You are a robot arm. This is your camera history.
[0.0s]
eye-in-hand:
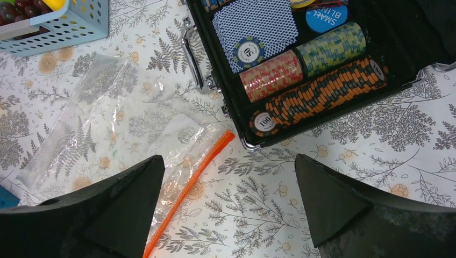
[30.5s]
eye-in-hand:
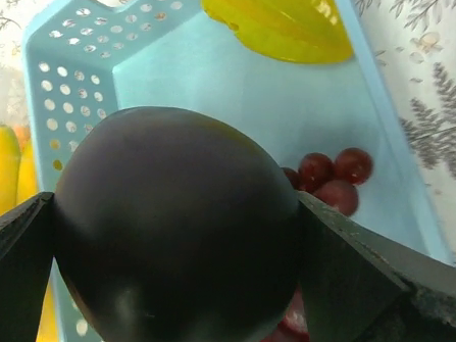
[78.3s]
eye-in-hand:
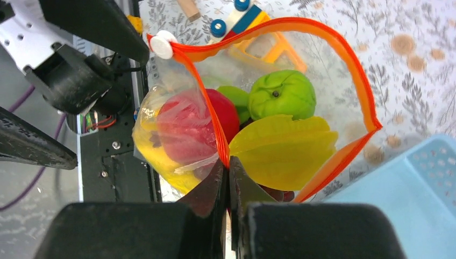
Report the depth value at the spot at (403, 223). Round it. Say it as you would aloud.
thirty-three centimetres
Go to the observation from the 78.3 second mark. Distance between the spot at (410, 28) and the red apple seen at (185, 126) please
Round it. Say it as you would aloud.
forty-six centimetres
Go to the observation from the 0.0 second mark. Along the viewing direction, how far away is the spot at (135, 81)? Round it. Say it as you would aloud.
thirty-six centimetres
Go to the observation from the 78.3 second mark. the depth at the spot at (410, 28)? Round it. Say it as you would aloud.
forty-one centimetres
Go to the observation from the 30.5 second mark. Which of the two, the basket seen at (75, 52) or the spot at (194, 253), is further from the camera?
the basket seen at (75, 52)
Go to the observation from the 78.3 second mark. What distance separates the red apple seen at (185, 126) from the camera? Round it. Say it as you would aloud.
seventeen centimetres
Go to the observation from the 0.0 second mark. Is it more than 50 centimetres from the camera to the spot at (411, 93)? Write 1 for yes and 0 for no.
0
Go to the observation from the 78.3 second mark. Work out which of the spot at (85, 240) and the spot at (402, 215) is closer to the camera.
the spot at (85, 240)
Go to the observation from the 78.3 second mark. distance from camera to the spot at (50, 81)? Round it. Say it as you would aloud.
twenty-nine centimetres
